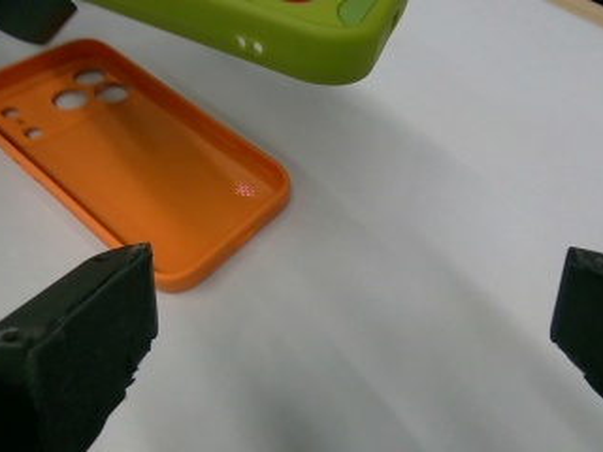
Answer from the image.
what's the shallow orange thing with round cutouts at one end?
An orange phone case.
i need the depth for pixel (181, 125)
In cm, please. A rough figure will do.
Measured from the camera, pixel (181, 125) is 21 centimetres away.
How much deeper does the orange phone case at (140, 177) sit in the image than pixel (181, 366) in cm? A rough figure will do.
Behind pixel (181, 366), at a greater camera distance, sits the orange phone case at (140, 177), by 4 centimetres.
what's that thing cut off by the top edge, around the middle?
It's a green item with a rounded corner and two small holes in its side, probably a phone case.
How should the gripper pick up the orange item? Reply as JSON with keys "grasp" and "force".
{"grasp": "pinch the raised rim or close across the two long sides", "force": "light, it may flex"}
